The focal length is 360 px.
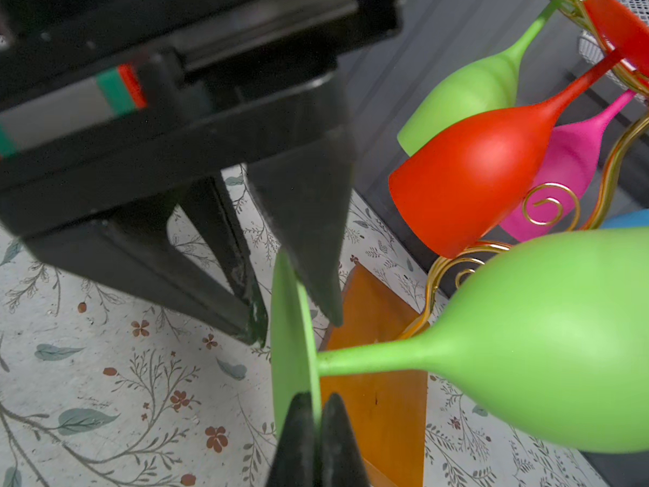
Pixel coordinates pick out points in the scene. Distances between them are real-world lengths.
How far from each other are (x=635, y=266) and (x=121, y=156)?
157 millimetres

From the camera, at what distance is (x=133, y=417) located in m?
0.248

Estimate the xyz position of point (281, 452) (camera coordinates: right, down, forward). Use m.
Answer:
(-0.009, 0.039, 0.077)

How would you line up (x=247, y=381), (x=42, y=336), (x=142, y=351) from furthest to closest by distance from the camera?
1. (x=247, y=381)
2. (x=142, y=351)
3. (x=42, y=336)

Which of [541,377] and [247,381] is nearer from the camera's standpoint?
[541,377]

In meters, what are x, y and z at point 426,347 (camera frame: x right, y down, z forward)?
(0.035, 0.033, 0.130)

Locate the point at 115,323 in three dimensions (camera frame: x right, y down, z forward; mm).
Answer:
(-156, 54, 276)

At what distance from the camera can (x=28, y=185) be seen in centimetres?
6.7

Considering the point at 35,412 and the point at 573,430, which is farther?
the point at 35,412

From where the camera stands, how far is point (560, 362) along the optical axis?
11.9 cm

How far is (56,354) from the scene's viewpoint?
0.243m

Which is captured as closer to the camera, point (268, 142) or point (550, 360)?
point (268, 142)

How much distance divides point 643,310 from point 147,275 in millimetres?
151

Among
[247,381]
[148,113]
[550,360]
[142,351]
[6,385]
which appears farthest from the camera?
[247,381]

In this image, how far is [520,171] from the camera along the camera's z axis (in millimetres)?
243

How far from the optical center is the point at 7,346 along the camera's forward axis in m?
0.230

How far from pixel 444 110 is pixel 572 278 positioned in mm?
228

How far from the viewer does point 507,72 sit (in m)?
0.303

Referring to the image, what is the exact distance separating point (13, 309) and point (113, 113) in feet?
0.846

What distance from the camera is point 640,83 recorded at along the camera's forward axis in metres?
0.228

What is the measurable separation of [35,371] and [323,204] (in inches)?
9.74

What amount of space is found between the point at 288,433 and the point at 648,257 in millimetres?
132

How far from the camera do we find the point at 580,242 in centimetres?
13.5
